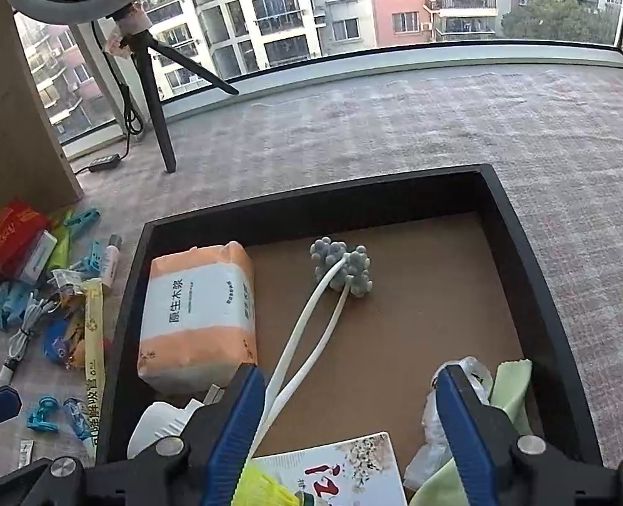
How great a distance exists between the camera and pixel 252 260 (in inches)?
13.64

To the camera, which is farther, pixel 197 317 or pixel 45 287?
pixel 45 287

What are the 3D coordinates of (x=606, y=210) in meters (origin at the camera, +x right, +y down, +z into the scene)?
(0.288, -0.047, 0.296)

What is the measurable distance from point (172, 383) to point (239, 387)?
0.183m

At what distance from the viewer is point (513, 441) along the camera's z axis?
0.070 metres

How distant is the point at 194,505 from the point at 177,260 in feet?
0.844

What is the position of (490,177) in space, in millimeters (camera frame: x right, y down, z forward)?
(146, -64, 289)

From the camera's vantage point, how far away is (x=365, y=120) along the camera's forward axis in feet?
1.483

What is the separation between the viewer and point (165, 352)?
24.9 cm

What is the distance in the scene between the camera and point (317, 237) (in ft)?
1.139

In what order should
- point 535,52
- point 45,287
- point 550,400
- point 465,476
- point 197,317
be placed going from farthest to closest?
point 535,52 → point 45,287 → point 197,317 → point 550,400 → point 465,476

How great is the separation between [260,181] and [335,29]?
284 millimetres

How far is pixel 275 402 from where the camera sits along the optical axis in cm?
22.4

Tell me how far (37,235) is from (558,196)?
59.9 cm

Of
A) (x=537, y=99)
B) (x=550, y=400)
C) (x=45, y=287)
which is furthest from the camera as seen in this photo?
(x=537, y=99)

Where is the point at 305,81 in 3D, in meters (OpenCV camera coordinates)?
(-0.013, -0.254, 0.530)

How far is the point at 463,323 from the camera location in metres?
0.265

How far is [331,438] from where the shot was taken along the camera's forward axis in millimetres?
235

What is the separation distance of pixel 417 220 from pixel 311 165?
0.142 m

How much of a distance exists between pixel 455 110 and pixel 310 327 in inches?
12.92

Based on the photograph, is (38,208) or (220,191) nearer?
(220,191)

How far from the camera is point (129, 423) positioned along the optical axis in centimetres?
24.3

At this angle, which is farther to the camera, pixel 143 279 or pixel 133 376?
pixel 143 279
